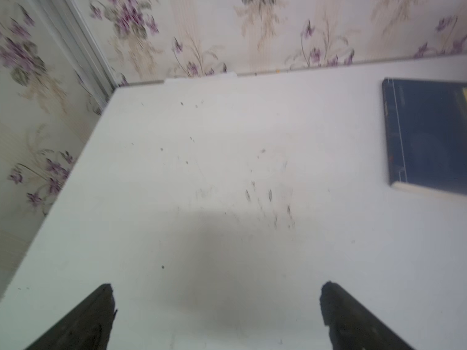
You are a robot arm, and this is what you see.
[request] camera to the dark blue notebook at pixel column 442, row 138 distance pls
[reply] ~9.2 inches
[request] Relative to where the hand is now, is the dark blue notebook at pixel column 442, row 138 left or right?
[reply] Right
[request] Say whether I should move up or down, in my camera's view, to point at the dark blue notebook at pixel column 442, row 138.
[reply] Up
